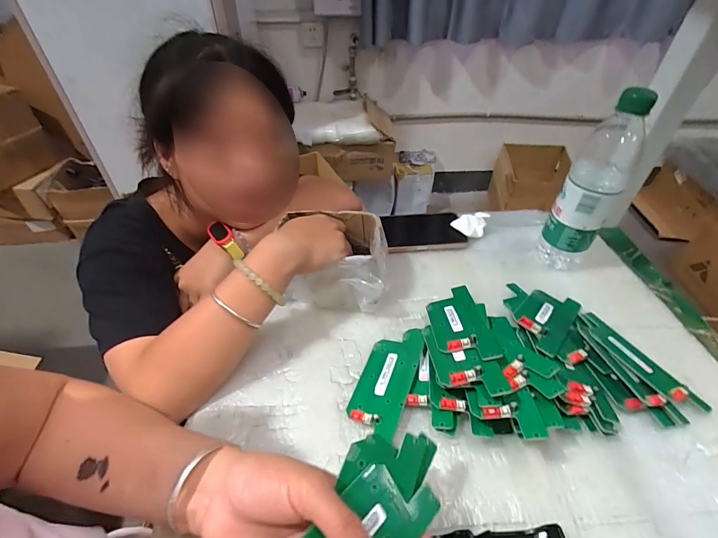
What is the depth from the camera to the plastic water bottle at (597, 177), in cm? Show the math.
Opposite edges: (650, 88), (547, 264)
Actual size parallel to the image plane ≈ 24.9 cm
Size in the image = √((650 − 547)² + (264 − 88)²) = 204 px
Focal length ≈ 370 px
Distance from the camera = focal length × actual size ÷ size in the image = 370 × 24.9 ÷ 204 = 45.2 cm
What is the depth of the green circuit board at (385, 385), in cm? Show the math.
Opposite edges: (414, 329), (376, 434)
Actual size parallel to the image plane ≈ 11.6 cm
Size in the image = √((414 − 376)² + (434 − 329)²) = 112 px
Distance from the camera = focal length × actual size ÷ size in the image = 370 × 11.6 ÷ 112 = 38.3 cm
